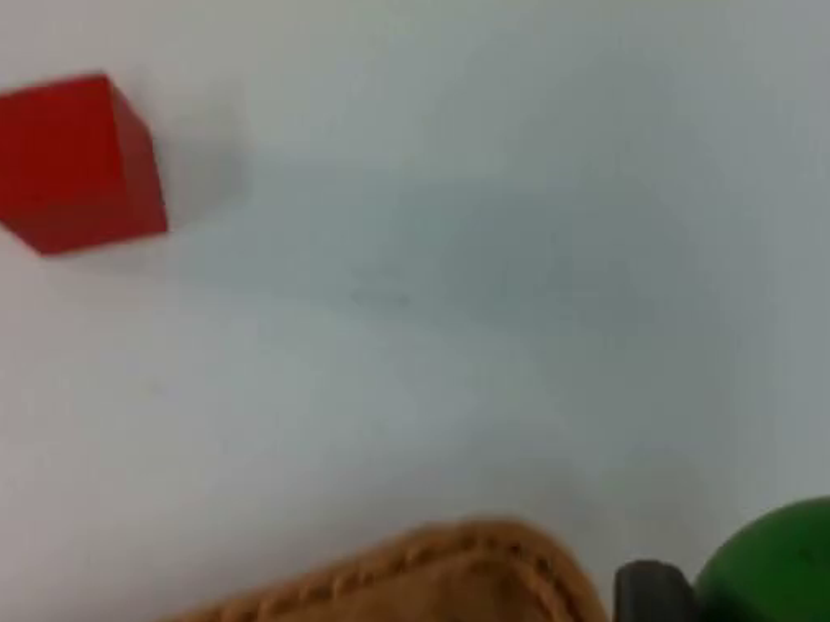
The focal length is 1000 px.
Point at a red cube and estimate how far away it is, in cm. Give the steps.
Pixel: (69, 173)
Edge pixels: (50, 84), (82, 247)
Span in the image = sqrt((82 - 50)^2 + (247 - 84)^2) = 166 px
True span ≈ 6.1 cm
Distance from the camera = focal length * true span / span in the image = 1000 * 6.1 / 166 = 36.7 cm
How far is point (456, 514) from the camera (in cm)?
37.1
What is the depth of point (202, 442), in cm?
37.7
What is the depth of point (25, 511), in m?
0.370
